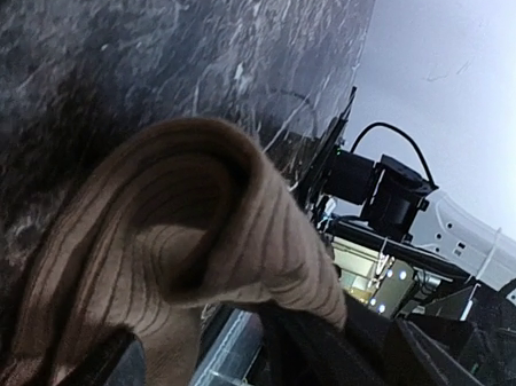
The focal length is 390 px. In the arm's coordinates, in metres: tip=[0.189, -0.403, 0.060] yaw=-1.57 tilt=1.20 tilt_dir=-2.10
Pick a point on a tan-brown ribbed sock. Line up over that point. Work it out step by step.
Tan-brown ribbed sock: at (186, 223)
Spot straight below the gripper: (167, 301)
Gap right in the image ≈ 0.018 m
Gap up in the image ≈ 0.014 m
Image right, in the arm's axes = (cos(yaw), sin(yaw)) = (cos(-1.57), sin(-1.57)) = (0.001, -1.000)
Image up, in the arm's axes = (-sin(yaw), cos(yaw)) = (1.000, 0.001)
Move = gap right × image right + gap up × image up = 0.018 × (0.001, -1.000) + 0.014 × (1.000, 0.001) = (0.014, -0.018) m
Target = tip + move = (0.189, -0.403) + (0.014, -0.018) = (0.203, -0.421) m
Length of the move = √(0.014² + (-0.018)²) = 0.023 m
Lined up to begin with (within 0.02 m)? 0.023 ≥ 0.02, so no
